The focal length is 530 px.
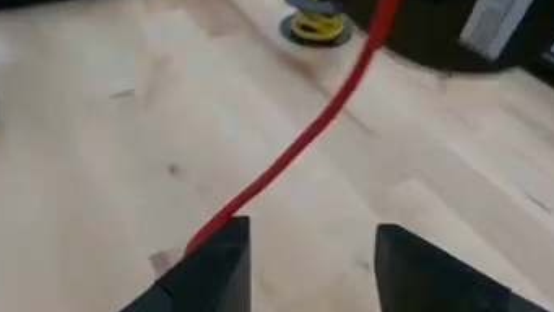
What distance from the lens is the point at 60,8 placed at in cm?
49.0

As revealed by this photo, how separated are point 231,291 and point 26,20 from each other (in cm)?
47.3

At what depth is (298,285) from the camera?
27.6cm

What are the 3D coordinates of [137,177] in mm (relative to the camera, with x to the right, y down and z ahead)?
(-87, 14, 328)

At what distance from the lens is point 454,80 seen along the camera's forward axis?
0.441 metres

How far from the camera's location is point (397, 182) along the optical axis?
0.340 meters

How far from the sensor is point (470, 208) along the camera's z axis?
0.327 m

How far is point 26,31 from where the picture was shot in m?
0.455

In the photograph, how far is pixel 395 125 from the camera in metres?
0.386

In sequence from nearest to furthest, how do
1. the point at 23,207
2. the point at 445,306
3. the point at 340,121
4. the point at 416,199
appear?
the point at 445,306 < the point at 23,207 < the point at 416,199 < the point at 340,121

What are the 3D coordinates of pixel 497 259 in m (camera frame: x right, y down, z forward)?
(0.124, 0.058, 0.297)

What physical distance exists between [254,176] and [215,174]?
0.98 inches

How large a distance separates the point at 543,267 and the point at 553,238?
2.6cm

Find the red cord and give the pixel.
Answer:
(324, 116)

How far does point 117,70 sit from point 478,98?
0.289 meters

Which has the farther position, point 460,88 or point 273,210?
point 460,88

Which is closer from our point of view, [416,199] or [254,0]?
[416,199]

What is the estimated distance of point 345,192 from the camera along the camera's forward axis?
33.0 cm
